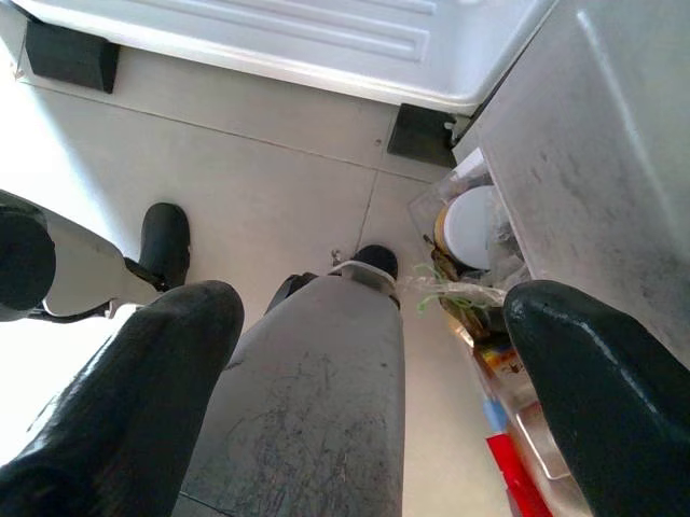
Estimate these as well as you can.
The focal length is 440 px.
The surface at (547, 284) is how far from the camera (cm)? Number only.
9.2
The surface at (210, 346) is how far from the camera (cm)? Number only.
8.7
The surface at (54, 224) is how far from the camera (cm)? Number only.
35.4
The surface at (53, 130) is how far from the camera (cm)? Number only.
65.7
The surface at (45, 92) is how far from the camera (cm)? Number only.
65.5
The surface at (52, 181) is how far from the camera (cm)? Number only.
66.3
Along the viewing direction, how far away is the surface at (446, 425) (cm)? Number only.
60.8
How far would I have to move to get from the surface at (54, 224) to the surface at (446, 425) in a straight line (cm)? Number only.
52.9
